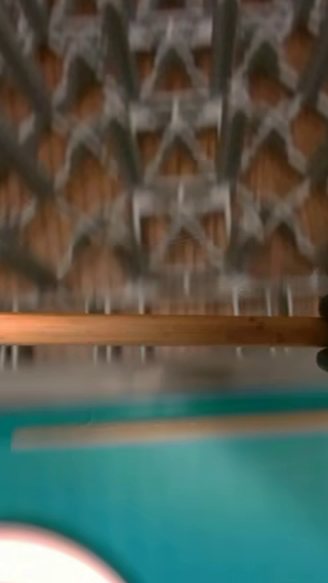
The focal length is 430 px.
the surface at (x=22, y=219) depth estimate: 0.263m
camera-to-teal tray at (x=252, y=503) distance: 0.232m
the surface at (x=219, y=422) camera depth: 0.242m
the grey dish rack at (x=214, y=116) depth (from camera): 0.267m
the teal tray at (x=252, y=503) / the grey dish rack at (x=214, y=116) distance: 0.227m
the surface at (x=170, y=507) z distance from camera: 0.235m
